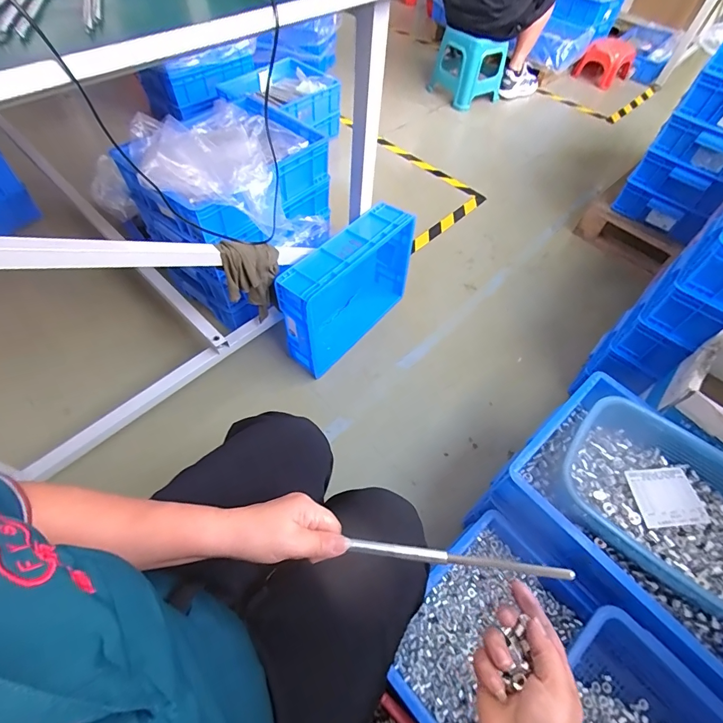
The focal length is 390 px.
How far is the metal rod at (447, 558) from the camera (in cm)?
36.1
